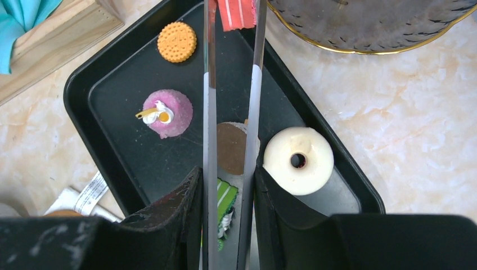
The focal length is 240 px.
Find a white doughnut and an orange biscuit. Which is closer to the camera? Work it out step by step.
White doughnut: pixel (297, 140), depth ≈ 23.9 cm
Orange biscuit: pixel (178, 39), depth ≈ 28.6 cm
Comparison: 23.9 < 28.6
Closer: white doughnut
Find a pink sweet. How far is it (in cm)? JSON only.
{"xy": [174, 99], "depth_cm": 26.7}
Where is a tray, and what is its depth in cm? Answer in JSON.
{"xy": [144, 163], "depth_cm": 29.9}
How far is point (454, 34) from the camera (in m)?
0.250
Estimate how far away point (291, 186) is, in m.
0.240
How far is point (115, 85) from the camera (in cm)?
31.1
